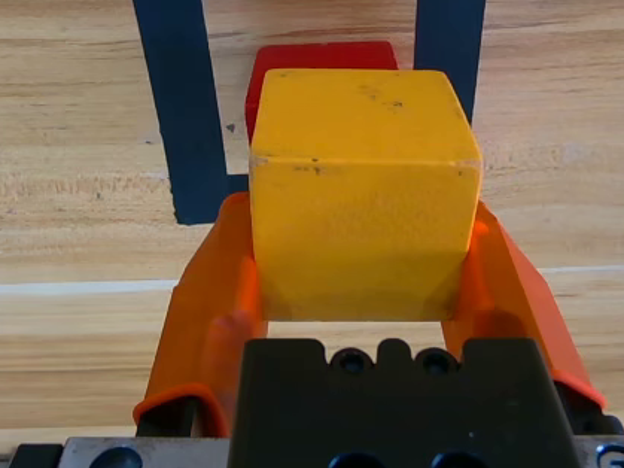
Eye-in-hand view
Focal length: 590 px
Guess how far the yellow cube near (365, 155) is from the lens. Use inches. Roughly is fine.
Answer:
I'd say 4 in.
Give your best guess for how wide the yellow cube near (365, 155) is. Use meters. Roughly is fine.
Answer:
Somewhere near 0.04 m.
